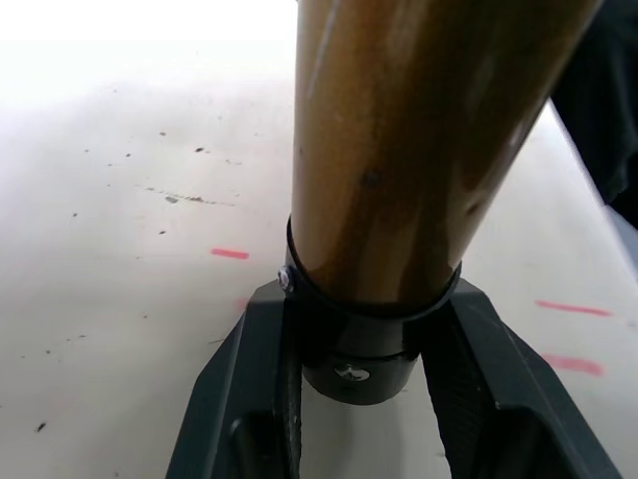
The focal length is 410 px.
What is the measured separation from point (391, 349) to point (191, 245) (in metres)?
0.077

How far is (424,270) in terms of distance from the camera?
6.1 cm

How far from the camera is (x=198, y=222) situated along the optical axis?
0.434 feet

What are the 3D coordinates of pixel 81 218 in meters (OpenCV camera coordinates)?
(-0.075, -0.007, 0.128)

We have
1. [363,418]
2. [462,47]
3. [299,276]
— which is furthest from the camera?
[363,418]

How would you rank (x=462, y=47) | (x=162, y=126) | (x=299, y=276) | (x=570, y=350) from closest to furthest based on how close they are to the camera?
1. (x=462, y=47)
2. (x=299, y=276)
3. (x=570, y=350)
4. (x=162, y=126)

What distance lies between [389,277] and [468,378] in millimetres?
21

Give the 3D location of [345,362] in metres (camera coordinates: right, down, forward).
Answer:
(0.005, 0.023, 0.076)

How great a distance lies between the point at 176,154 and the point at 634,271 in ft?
0.556

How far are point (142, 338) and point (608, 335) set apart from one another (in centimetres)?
13.3

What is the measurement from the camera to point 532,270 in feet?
0.446

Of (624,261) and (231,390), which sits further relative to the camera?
(624,261)

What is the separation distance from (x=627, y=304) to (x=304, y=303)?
0.118 m

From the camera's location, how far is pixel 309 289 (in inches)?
2.71

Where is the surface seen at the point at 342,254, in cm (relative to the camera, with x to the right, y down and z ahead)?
(0.3, 0.2, 5.9)

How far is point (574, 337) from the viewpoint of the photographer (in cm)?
12.0

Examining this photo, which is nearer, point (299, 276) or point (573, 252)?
point (299, 276)

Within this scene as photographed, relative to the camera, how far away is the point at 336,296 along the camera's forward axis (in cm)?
6.6

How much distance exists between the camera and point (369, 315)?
0.218ft

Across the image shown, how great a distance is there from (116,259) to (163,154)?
48mm

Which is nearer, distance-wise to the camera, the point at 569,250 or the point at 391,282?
the point at 391,282

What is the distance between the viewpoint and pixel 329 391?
0.087m

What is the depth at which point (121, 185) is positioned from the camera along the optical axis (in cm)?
13.9
